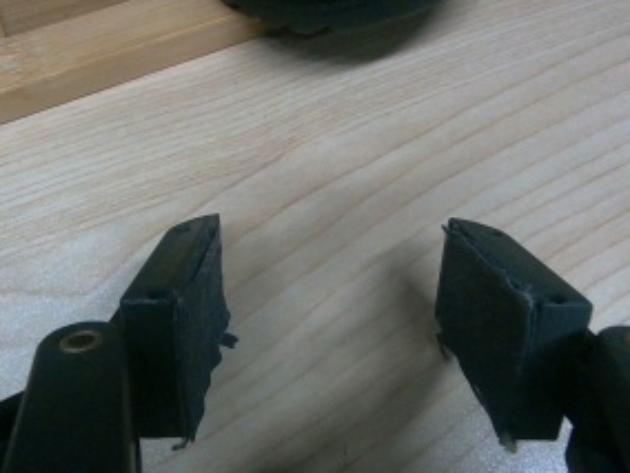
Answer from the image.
the surface at (134,96)/the surface at (5,240) farther from lens = the surface at (134,96)
depth of the surface at (620,1) = 6.6in
the surface at (395,358) to the surface at (176,245) depth separation = 0.9in
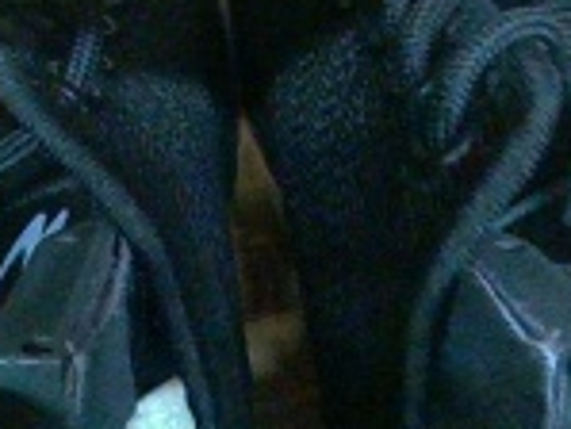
the surface at (40,407)/the surface at (247,181) farther from lens = the surface at (247,181)
depth of the surface at (438,323) = 3.8in
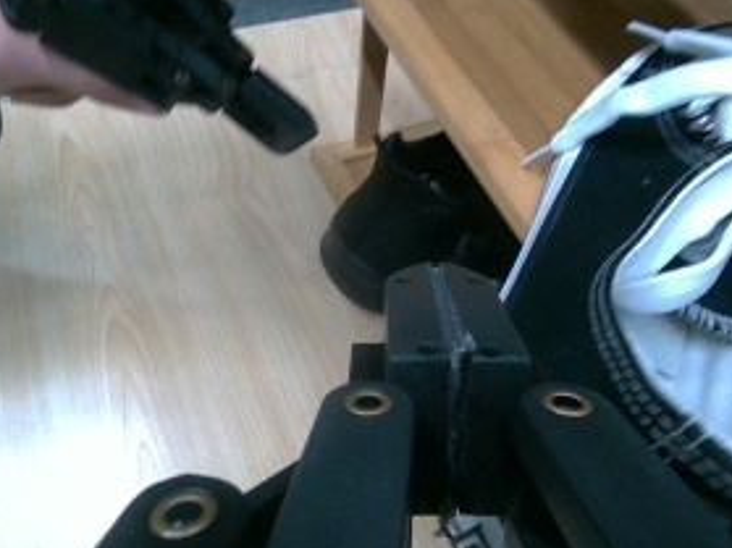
the surface at (381,187)/the surface at (397,426) farther from lens = the surface at (381,187)
depth of the surface at (484,121) = 9.5in
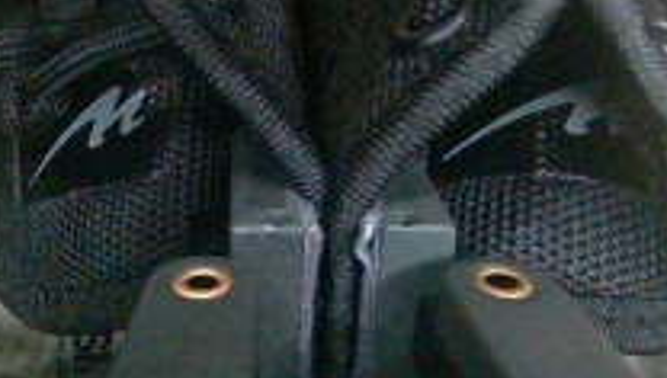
depth of the surface at (367,299) = 3.3in
